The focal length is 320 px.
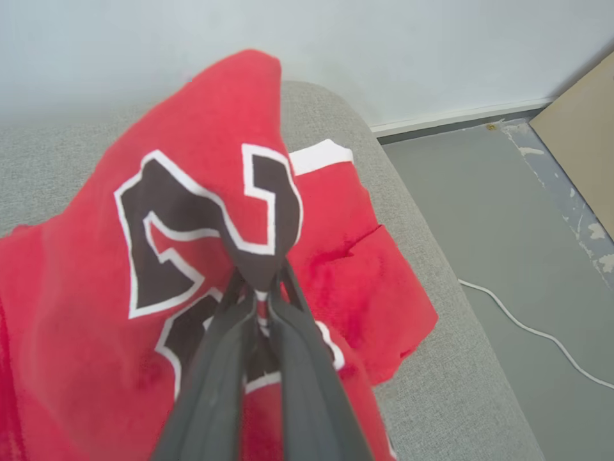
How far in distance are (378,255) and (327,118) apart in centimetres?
17.4

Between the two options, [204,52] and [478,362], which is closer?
[478,362]

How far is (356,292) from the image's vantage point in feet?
0.643

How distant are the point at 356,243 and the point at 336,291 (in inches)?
1.44

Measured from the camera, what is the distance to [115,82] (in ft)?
1.231

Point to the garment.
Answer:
[75,276]

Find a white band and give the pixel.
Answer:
(322, 155)

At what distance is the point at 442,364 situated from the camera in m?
0.222

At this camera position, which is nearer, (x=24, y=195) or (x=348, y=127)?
(x=24, y=195)

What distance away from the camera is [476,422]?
208 millimetres

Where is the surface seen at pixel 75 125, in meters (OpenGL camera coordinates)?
(-0.189, 0.087, -0.241)

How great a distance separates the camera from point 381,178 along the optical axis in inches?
11.54

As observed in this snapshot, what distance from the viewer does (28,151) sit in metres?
0.218

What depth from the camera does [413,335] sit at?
19.5 centimetres

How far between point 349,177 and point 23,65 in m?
0.381

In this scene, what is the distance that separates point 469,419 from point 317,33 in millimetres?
461

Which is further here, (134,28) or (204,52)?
(204,52)

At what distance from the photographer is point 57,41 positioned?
12.31 inches

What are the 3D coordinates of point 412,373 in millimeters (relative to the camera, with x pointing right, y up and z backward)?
(72, -97, -214)

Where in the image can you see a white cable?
[517,322]
